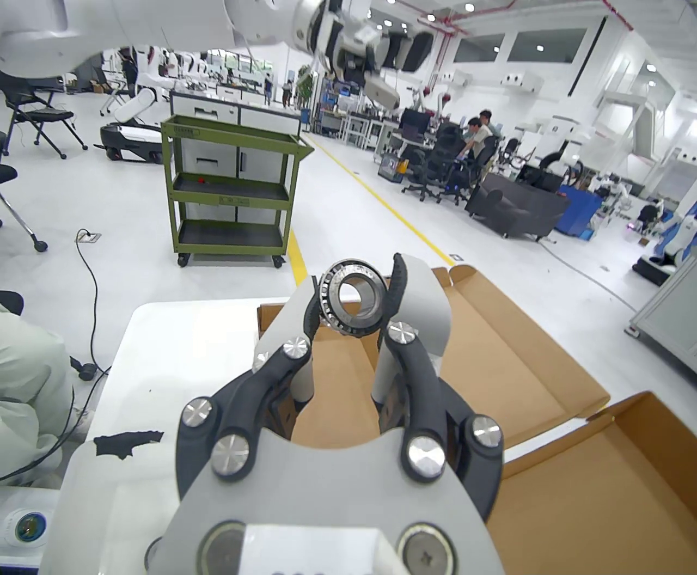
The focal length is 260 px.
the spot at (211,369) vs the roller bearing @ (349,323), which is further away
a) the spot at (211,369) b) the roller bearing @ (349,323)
a) the spot at (211,369)
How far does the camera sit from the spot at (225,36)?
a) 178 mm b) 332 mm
b) 332 mm
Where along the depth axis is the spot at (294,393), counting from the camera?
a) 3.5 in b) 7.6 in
a) 3.5 in
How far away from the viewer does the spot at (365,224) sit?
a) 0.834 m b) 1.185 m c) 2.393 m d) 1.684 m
c) 2.393 m
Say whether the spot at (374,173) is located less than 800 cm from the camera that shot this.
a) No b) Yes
b) Yes
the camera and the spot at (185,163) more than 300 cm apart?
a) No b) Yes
a) No
